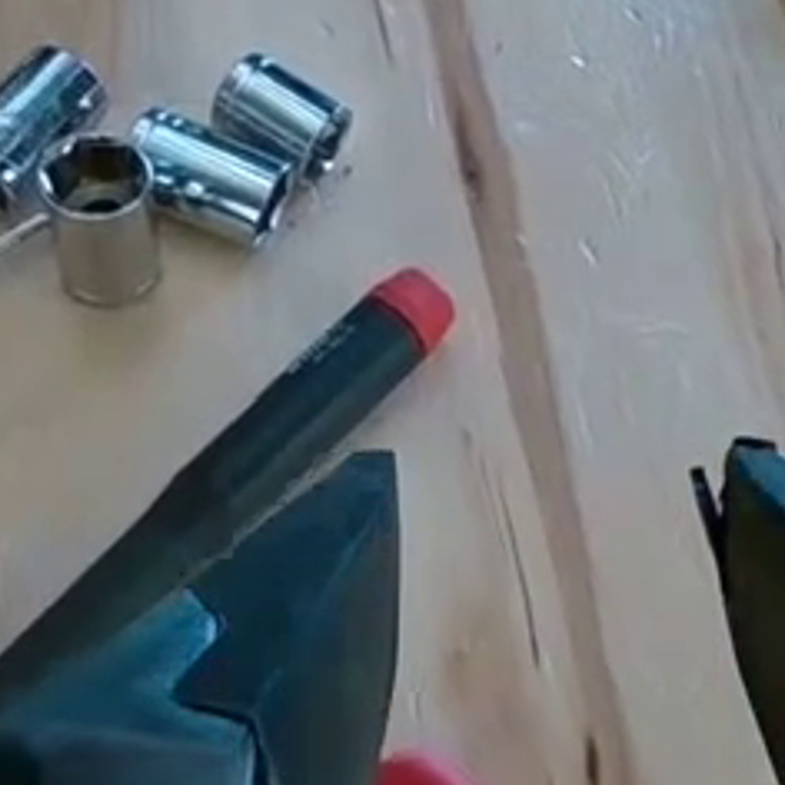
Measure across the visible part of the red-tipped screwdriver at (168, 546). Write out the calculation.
Actual size ≈ 8.6 cm
Opposite edges: (10, 700), (438, 287)
Apparent size = √((438 - 10)² + (700 - 287)²) = 595 px
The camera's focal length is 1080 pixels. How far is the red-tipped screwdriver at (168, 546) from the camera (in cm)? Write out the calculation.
Distance = focal length × actual size / apparent size = 1080 × 8.6 / 595 = 15.6 cm
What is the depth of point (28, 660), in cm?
14.4
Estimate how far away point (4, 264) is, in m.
0.181
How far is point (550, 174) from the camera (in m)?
0.214
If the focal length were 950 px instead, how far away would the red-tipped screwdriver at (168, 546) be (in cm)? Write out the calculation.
Distance = focal length × actual size / apparent size = 950 × 8.6 / 595 = 13.7 cm
